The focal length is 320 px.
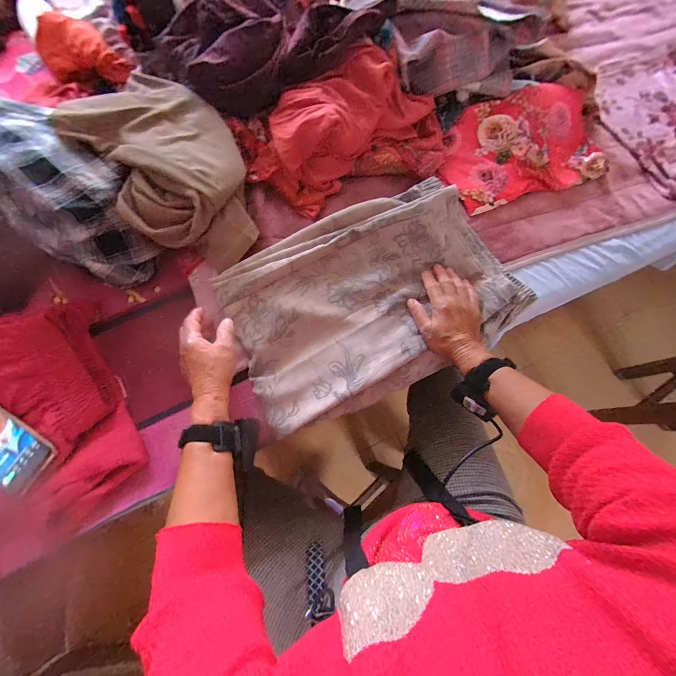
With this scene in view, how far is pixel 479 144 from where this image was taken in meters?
0.598

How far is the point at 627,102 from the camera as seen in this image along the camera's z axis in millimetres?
716

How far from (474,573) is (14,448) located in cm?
58.4

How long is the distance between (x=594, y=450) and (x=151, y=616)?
1.435 ft

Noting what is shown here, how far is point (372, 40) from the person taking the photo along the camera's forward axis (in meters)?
0.567

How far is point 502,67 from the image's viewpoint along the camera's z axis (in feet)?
1.962

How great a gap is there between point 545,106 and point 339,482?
104.1cm

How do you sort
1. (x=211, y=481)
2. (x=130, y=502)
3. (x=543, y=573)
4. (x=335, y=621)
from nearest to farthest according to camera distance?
1. (x=543, y=573)
2. (x=335, y=621)
3. (x=211, y=481)
4. (x=130, y=502)

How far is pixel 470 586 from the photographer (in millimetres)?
278

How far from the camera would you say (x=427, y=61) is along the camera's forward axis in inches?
23.17

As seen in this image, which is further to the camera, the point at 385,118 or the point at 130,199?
the point at 385,118

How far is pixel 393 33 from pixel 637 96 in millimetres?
599

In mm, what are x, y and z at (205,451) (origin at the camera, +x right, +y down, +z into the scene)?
(-151, 130, 366)

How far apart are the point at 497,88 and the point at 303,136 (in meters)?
0.377

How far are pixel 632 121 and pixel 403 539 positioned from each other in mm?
934

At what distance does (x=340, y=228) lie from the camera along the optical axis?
1.747 feet

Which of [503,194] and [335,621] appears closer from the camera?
[335,621]

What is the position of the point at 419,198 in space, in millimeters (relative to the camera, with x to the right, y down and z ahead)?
(136, -231, 532)

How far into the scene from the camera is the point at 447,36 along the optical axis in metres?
0.561

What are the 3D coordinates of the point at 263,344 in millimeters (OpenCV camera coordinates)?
(-114, 10, 492)

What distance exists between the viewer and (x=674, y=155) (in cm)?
62.3

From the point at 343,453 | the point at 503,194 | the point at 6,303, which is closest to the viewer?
the point at 6,303

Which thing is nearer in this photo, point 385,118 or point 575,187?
point 385,118
